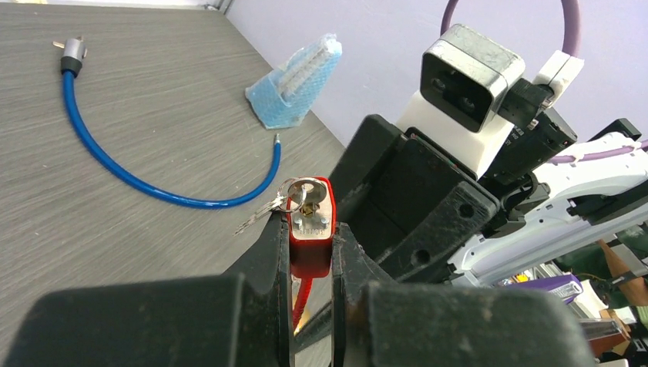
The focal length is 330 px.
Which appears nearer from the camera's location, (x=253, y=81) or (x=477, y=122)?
(x=477, y=122)

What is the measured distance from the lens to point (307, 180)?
13.3cm

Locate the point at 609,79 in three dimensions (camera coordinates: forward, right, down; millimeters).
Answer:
(623, 539, -197)

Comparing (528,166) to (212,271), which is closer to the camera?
(528,166)

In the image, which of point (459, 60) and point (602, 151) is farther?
point (602, 151)

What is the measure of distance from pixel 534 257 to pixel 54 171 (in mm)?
981

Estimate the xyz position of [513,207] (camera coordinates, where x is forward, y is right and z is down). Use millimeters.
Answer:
(294, 168, 22)

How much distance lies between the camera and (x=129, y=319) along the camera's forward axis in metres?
0.035

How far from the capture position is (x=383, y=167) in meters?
0.197

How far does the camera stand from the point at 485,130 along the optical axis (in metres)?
0.178

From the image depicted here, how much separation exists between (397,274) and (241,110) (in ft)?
1.927

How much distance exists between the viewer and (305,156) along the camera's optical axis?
2.412ft

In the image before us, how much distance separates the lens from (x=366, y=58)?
2.606 feet

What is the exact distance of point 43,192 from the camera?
372mm

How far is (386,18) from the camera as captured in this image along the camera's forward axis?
29.22 inches

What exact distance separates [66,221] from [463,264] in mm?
565

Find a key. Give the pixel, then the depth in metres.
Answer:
[300, 196], 0.130 metres

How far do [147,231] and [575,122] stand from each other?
0.797 m
